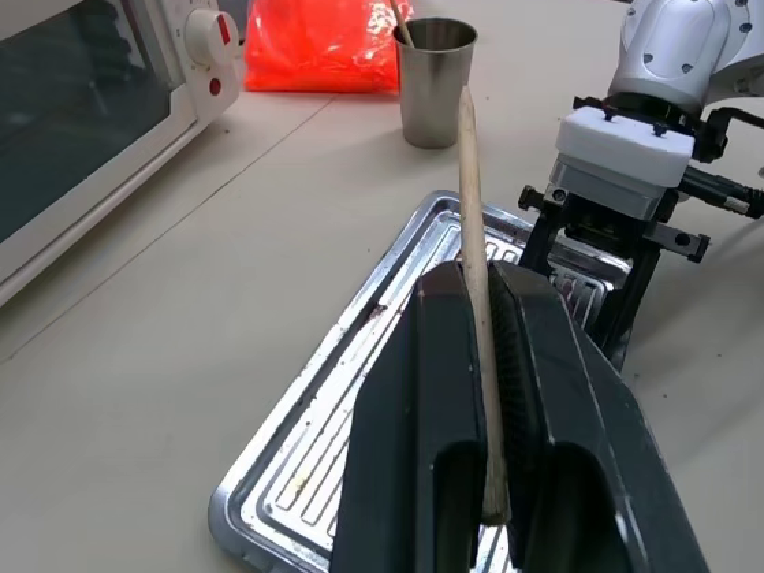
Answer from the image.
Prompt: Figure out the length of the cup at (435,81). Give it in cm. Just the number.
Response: 10.6

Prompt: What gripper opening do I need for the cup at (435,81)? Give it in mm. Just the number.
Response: 51

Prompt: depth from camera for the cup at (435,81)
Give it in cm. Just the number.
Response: 40.0

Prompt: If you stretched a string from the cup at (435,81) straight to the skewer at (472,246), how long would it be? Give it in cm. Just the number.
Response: 32.7

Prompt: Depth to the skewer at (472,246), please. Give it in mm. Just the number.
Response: 98

